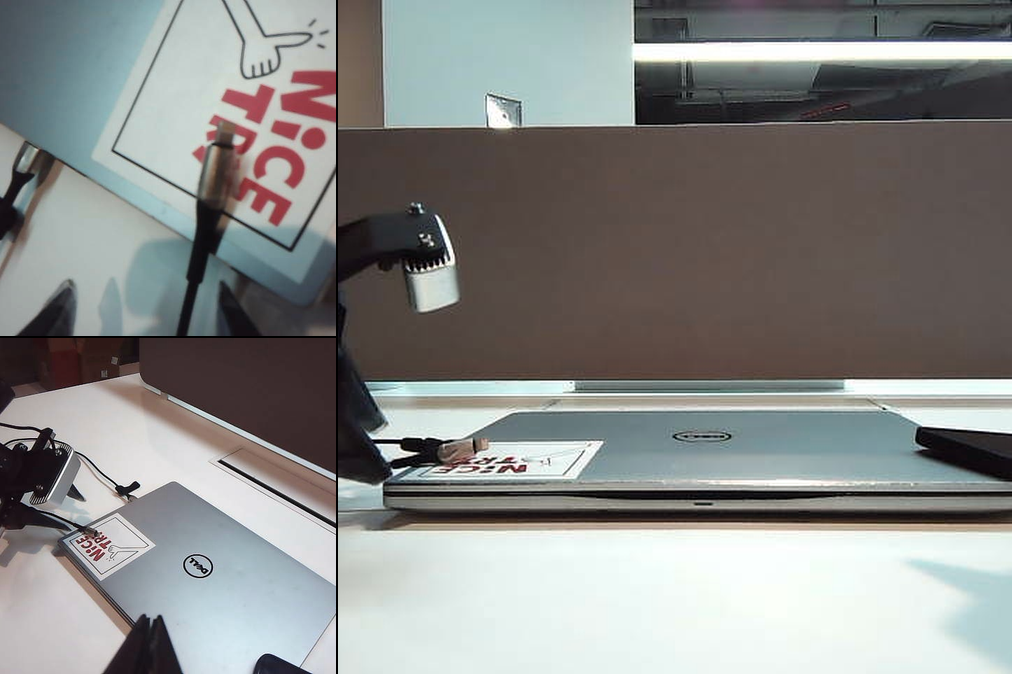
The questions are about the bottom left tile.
Given point (62, 578) and point (100, 416), return the one closer to the camera. Tell me briefly. Answer: Point (62, 578).
What's the camera depth reading for point (186, 660)? Tell me briefly. Answer: Estimated at 32.9cm.
How far does the silver Dell laptop seen at (206, 575) lie from the point of view of this shot? Tell me briefly. Answer: About 41.3cm.
Find the depth of point (81, 600). Tell me briefly. Answer: 39.7cm from the camera.
